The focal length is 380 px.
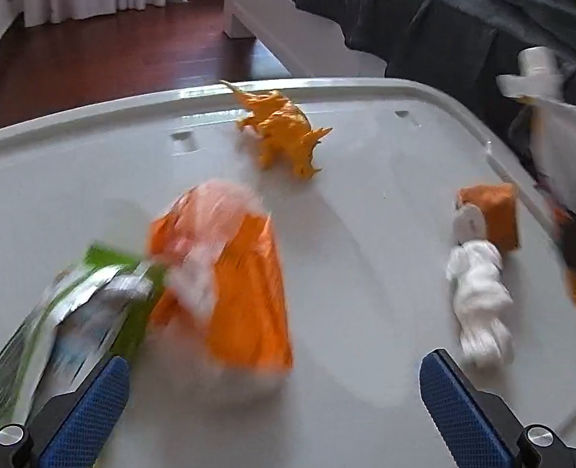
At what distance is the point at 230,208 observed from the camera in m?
0.18

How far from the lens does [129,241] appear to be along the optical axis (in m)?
0.23

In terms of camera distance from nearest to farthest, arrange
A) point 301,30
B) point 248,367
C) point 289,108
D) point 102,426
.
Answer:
point 102,426 < point 248,367 < point 289,108 < point 301,30

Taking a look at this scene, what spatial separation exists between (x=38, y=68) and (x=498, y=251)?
1.57 metres

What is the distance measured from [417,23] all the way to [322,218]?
0.38 metres

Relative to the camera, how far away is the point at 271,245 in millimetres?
188

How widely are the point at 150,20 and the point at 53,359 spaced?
1803 millimetres

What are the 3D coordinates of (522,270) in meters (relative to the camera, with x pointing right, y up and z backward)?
(0.186, -0.026, -0.263)

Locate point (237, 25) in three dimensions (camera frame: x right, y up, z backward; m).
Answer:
(-0.185, 0.794, -1.297)

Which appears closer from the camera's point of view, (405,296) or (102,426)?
(102,426)

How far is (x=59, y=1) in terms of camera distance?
133.6cm

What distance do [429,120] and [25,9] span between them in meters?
1.91

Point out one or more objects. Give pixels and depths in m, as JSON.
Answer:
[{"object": "orange plastic bag", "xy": [237, 280], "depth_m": 0.166}]

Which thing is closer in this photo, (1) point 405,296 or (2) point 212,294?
(2) point 212,294

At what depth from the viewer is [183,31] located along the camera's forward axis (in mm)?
1421

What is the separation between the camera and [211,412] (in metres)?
0.17

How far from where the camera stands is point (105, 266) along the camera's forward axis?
0.19m

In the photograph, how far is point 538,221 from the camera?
0.31 meters
